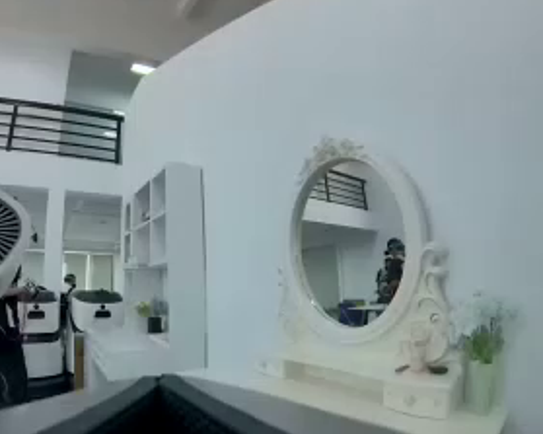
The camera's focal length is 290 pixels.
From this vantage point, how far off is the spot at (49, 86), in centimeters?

329.2 centimeters.

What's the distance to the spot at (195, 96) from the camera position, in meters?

2.114 meters.

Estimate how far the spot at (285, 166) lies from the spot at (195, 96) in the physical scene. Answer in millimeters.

1202 millimeters.

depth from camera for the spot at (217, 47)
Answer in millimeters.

1918 millimeters.

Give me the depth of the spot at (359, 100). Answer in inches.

42.5 inches.

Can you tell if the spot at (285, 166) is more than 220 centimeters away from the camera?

No.

